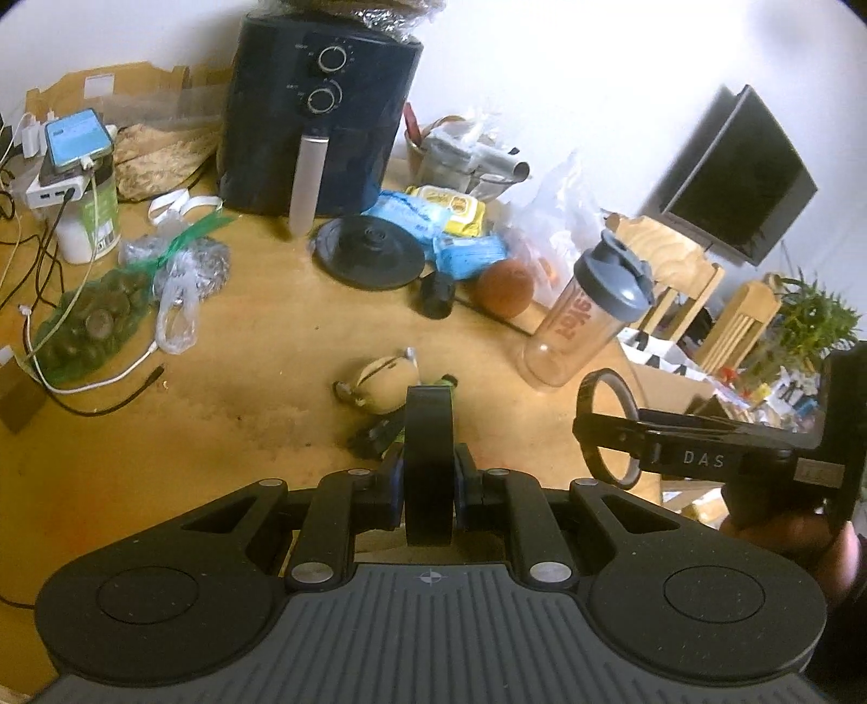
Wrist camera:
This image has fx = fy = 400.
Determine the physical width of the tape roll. about 15 mm
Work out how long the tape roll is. about 53 mm
